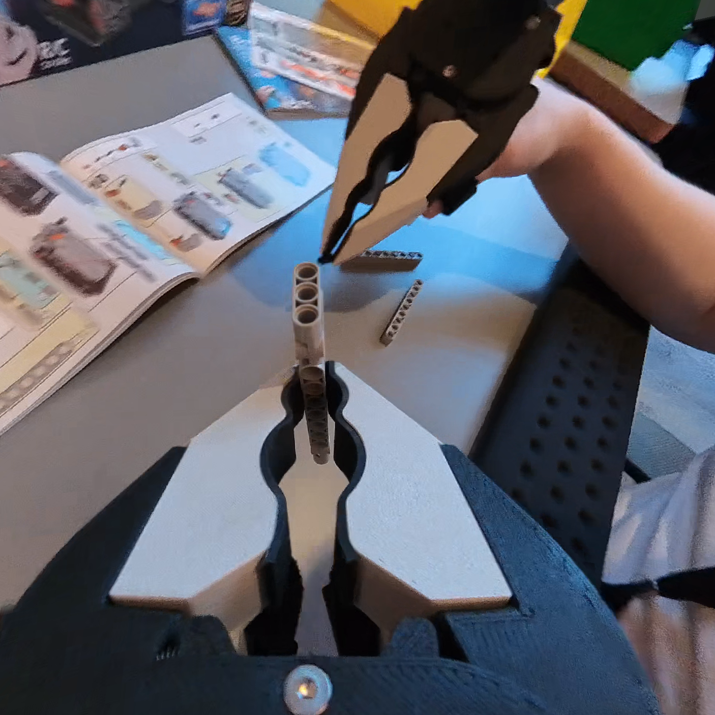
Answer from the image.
1. Between the spot at (466,355) and the spot at (247,87), what's closest to the camera? Tell me briefly.
The spot at (466,355) is closer.
2. Based on this photo, what's the distance between the spot at (466,355) and the spot at (446,542)? Tell me briefly.
roughly 0.267 m
3. Along the viewing direction, how far away is the spot at (6,211)? Tell me briefly.
Somewhere near 0.222 m.
4. From the camera, how far is the spot at (687,356)? Tell me briefly.
Maybe 1.884 m.
5. The spot at (293,117) — depth? Tell me briefly.
About 0.412 m from the camera.
6. How far is the spot at (470,276) from me, looking through this camera? Tell me briefly.
The camera is 0.384 m from the spot at (470,276).
